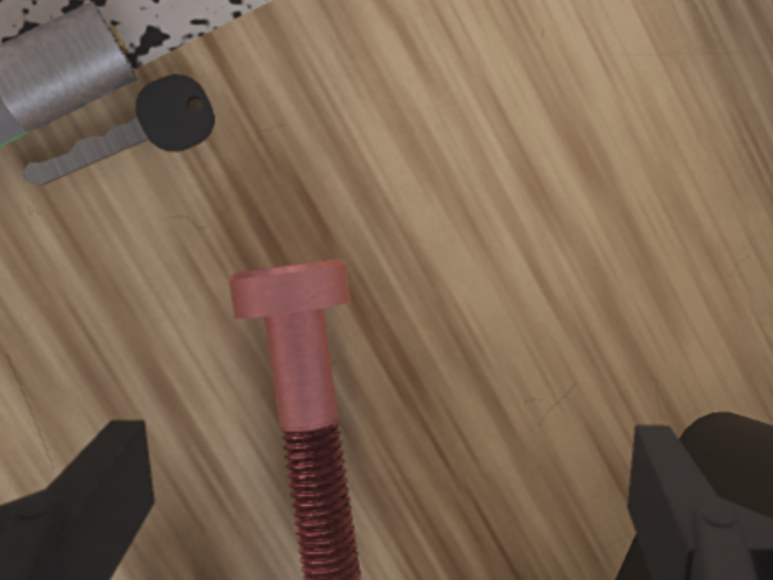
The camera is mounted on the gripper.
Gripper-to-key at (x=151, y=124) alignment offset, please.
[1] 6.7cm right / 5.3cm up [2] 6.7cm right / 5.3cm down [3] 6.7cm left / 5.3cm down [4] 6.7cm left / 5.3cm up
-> 4
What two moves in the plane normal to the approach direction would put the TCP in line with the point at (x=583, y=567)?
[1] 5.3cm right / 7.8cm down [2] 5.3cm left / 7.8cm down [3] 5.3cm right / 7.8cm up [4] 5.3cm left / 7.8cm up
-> 1
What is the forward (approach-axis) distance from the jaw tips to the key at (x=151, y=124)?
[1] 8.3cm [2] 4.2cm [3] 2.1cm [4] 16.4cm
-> 1
